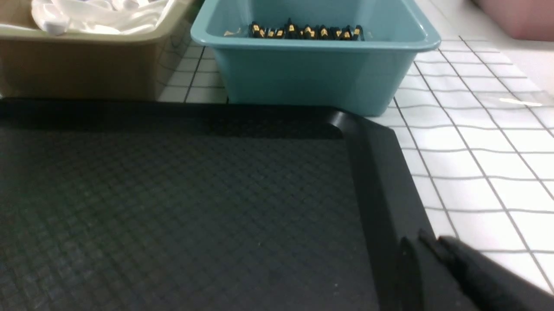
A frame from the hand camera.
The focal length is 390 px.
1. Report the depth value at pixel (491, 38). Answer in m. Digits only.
0.631
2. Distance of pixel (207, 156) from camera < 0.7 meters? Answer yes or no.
Yes.
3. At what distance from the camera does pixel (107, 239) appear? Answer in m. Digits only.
0.290
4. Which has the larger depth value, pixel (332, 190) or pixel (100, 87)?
pixel (100, 87)
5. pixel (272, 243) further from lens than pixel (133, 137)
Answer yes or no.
No.
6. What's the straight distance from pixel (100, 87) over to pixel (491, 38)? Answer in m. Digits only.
0.578
